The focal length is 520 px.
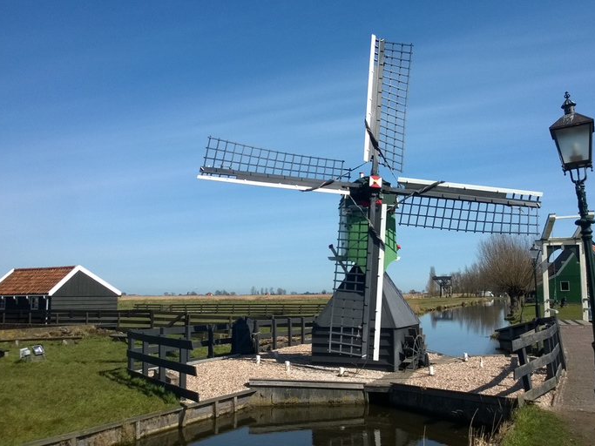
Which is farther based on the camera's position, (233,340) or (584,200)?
(233,340)

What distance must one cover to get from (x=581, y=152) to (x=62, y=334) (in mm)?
20013

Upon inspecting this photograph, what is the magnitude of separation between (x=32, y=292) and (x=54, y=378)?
56.9 ft

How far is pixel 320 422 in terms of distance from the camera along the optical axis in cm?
1076

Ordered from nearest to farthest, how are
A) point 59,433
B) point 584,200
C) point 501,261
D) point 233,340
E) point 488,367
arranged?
1. point 584,200
2. point 59,433
3. point 488,367
4. point 233,340
5. point 501,261

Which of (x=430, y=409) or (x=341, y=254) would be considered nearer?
(x=430, y=409)

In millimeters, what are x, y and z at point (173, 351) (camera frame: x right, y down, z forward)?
(-4215, 4378, 17678)

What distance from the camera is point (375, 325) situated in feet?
44.5

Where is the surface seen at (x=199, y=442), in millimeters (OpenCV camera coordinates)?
(-1752, 3948, 9325)

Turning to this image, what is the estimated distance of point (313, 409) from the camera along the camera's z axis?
37.6ft

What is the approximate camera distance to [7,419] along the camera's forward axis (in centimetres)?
859

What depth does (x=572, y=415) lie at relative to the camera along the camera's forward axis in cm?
793

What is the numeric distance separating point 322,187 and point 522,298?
2981cm

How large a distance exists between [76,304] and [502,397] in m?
23.6

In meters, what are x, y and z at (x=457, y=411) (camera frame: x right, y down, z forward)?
(3.12, 3.67, 10.25)

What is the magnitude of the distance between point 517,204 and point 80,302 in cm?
2215

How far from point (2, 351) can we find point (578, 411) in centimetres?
1388

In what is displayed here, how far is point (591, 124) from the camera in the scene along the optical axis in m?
5.19

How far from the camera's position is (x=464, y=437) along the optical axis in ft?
30.9

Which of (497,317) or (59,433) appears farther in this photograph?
(497,317)

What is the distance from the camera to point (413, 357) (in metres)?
13.7

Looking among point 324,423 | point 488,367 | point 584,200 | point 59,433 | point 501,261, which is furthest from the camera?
point 501,261

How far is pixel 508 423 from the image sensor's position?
8158 mm
